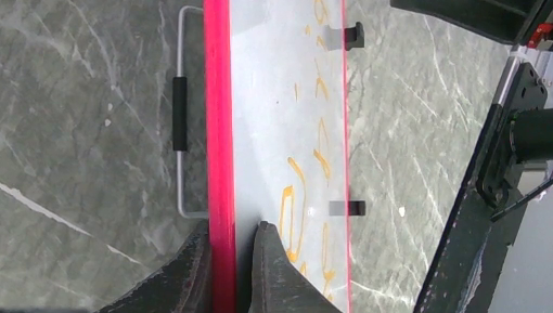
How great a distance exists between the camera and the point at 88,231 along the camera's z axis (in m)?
0.297

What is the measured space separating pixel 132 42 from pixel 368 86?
23.1 cm

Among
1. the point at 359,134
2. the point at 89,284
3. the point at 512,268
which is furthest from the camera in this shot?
the point at 512,268

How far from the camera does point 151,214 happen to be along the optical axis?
1.060 ft

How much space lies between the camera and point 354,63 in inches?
17.61

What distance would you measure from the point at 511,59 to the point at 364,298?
1.268 feet

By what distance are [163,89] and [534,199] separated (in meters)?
0.533

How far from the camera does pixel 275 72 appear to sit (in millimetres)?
196

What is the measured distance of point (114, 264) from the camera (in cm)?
30.6

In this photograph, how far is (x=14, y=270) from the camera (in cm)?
27.1

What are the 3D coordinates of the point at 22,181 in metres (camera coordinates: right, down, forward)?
(-0.154, 0.015, 0.275)

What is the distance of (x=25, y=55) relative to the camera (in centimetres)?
28.0

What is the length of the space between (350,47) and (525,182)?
13.54 inches

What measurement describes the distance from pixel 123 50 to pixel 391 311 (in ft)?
1.153

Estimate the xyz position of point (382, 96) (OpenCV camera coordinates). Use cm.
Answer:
(10.4, -5.8, 46.9)

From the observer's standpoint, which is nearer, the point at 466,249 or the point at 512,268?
the point at 466,249

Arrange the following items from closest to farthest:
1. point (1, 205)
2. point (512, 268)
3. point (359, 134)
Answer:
point (1, 205) → point (359, 134) → point (512, 268)

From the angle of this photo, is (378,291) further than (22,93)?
Yes

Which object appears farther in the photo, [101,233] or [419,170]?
[419,170]

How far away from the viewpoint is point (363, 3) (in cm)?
45.8

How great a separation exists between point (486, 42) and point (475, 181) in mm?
172

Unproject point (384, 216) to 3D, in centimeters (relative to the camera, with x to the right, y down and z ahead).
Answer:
(10.6, 5.9, 46.5)

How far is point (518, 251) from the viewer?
0.610 metres
